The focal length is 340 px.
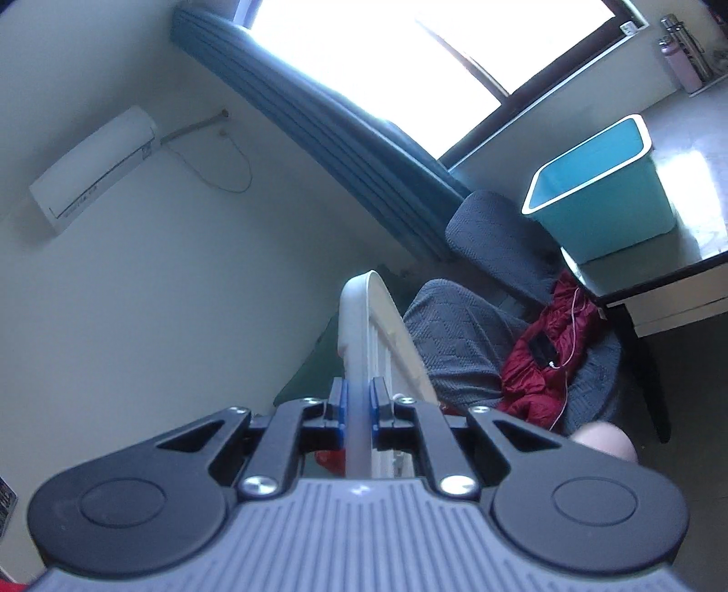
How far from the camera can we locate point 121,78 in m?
1.228

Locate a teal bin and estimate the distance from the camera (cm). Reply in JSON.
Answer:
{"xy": [600, 186], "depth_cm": 44.5}

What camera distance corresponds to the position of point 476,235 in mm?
1195

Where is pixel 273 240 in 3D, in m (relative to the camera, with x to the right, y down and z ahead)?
(-0.495, -0.362, 1.811)

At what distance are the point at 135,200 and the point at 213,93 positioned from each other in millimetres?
903

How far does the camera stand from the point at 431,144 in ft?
4.884

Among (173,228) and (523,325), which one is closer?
(523,325)

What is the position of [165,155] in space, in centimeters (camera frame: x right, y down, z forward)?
(-115.8, -88.6, 159.8)

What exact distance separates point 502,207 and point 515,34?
0.761 metres

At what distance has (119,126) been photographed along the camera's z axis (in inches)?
50.09

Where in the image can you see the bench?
(683,246)

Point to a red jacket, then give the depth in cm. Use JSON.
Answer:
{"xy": [546, 359], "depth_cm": 89.8}

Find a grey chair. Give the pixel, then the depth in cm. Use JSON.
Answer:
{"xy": [468, 345], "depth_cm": 98.6}

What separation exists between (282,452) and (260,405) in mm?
1563

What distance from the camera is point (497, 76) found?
3.593ft

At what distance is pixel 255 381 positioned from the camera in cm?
152.4

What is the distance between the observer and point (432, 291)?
104.5cm

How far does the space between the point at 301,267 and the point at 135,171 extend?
3.730 ft

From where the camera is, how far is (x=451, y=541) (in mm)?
41

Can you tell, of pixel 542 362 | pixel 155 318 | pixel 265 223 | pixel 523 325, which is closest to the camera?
pixel 542 362
